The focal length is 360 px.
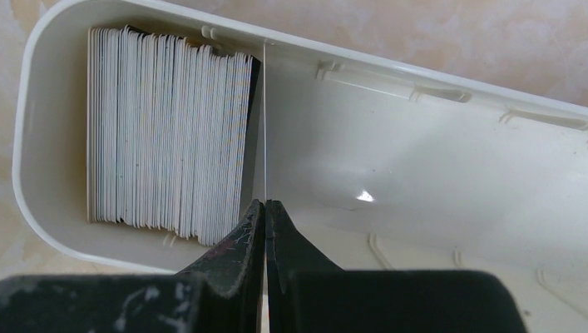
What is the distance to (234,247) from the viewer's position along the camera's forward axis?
9.2 centimetres

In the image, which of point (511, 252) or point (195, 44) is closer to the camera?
point (195, 44)

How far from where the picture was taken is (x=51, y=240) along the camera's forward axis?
0.14 meters

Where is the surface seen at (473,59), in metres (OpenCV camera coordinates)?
(0.102, -0.061, 0.207)

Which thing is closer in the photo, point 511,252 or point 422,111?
point 422,111

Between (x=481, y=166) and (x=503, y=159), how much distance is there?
0.045ft

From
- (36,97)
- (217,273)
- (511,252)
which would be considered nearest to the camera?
(217,273)

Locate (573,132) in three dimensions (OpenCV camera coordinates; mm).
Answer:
(165, -20, 218)

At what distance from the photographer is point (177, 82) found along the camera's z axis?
0.15 metres

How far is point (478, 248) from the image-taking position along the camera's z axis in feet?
0.76

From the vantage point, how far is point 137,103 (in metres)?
0.15

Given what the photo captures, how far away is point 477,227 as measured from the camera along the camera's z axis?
22.9cm

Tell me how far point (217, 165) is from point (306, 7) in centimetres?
10.5

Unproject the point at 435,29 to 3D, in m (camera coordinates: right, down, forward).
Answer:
(0.079, -0.077, 0.202)

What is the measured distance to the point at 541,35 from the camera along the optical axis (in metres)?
0.21

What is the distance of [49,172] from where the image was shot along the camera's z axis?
0.461ft

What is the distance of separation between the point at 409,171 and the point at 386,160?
1.6cm

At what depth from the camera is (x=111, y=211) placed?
0.517 feet

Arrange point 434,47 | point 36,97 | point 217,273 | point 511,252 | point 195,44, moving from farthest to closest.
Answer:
point 511,252 → point 434,47 → point 195,44 → point 36,97 → point 217,273

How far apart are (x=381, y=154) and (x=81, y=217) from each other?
16.1 cm

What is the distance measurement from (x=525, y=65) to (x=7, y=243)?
1.089 ft

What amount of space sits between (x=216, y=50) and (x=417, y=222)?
15.7cm

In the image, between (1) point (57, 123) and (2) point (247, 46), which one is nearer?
(1) point (57, 123)
